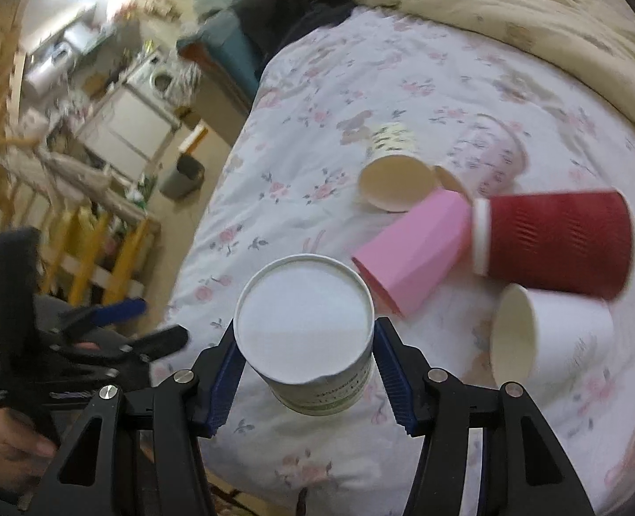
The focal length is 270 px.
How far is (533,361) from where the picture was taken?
10.2 centimetres

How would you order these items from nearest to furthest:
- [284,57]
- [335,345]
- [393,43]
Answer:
[335,345] < [393,43] < [284,57]

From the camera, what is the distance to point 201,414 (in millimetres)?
64

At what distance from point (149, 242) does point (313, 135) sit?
1.50 m

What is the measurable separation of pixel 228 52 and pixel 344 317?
602 millimetres

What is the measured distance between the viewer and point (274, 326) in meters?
0.10

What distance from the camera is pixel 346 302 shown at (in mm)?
102

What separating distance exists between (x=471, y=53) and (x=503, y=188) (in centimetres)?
32.1

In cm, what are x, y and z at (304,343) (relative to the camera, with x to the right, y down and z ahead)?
(-0.4, 3.0, 9.2)

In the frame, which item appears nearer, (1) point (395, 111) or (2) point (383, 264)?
(2) point (383, 264)

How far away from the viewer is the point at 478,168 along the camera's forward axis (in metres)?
0.18

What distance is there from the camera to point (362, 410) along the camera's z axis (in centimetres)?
18.9

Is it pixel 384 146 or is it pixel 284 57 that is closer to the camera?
pixel 384 146

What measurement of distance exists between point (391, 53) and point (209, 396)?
1.789 feet

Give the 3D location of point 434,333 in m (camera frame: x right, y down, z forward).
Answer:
(0.093, 0.060, 0.196)

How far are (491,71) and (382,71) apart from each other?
18.2 cm

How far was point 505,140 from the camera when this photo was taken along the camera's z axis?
17.0 cm

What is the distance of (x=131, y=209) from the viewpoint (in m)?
1.26

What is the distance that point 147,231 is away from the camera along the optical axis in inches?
51.46

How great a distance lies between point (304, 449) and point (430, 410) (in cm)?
17.0

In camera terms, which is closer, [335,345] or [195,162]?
[335,345]

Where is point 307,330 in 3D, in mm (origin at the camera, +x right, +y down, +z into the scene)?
(-3, 26, 94)

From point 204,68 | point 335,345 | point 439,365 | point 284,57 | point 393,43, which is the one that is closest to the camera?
point 335,345
